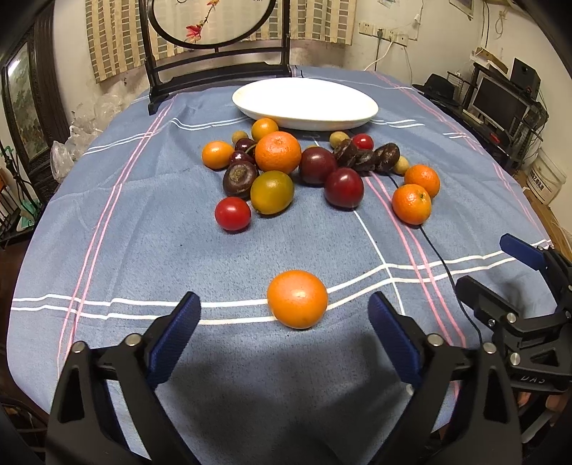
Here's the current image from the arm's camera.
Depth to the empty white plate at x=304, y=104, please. 36.3 cm
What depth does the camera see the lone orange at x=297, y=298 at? 12.3 cm
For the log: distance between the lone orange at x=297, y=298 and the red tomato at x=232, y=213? 9.0 cm
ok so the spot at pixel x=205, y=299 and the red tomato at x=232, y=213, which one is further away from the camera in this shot the red tomato at x=232, y=213
